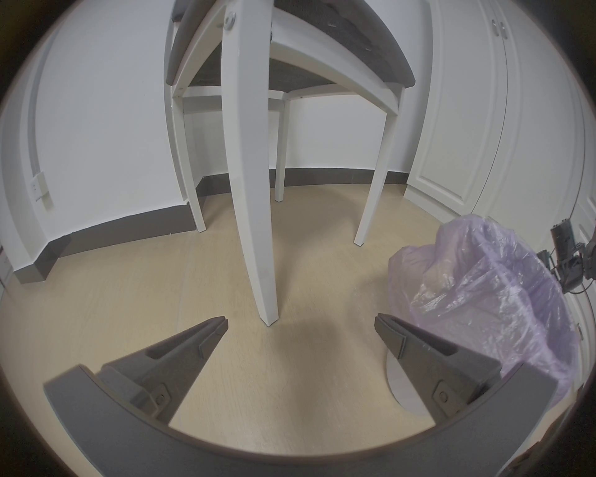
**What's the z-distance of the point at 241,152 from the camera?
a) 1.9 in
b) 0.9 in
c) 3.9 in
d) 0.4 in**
c) 3.9 in

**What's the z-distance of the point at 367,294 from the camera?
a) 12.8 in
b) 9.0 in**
a) 12.8 in

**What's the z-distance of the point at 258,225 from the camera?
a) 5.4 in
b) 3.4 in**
a) 5.4 in

